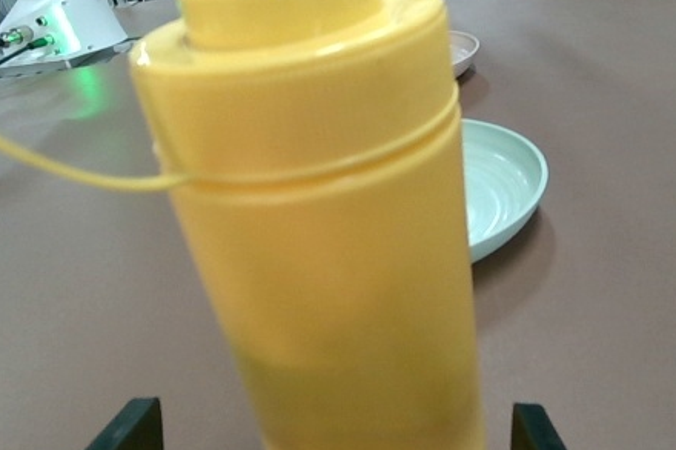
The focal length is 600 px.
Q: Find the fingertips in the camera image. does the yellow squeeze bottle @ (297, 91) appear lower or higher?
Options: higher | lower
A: higher
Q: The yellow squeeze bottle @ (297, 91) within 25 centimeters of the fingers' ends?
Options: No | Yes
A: Yes
